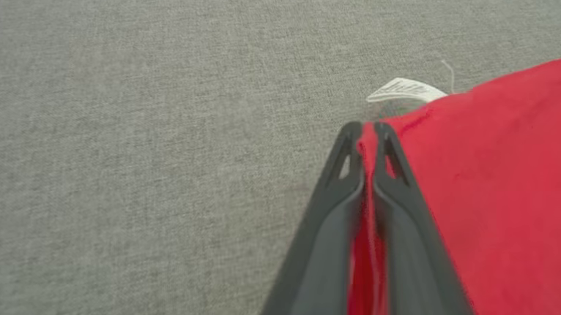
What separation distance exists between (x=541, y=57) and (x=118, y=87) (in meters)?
0.231

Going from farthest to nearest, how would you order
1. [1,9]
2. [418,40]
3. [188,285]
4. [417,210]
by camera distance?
[1,9] → [418,40] → [188,285] → [417,210]

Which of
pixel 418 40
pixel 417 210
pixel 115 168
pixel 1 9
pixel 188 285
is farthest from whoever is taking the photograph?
pixel 1 9

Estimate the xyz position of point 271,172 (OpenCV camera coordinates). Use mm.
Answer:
(-3, 6, 155)

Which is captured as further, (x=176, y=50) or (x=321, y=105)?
(x=176, y=50)

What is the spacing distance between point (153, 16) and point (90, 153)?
9.1 centimetres

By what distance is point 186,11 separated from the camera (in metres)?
0.212

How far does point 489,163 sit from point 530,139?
30 mm

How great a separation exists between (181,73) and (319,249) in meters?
0.142

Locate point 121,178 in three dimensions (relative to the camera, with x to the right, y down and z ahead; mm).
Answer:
(-62, 8, 159)

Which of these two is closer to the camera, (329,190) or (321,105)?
(329,190)

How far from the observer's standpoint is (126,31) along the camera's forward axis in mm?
204

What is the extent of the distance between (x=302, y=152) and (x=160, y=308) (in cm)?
7.6

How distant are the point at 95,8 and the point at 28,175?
107 millimetres

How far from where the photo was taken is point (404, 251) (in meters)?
0.067

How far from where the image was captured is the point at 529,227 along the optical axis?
13.3 centimetres

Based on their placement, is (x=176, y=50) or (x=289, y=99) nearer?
(x=289, y=99)

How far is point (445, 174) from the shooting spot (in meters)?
0.143

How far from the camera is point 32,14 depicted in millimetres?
216

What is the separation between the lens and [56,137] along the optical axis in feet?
0.561

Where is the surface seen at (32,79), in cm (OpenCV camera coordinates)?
(-11.7, -3.8, 18.9)

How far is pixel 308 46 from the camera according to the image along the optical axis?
0.192 metres

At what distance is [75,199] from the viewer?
0.156m
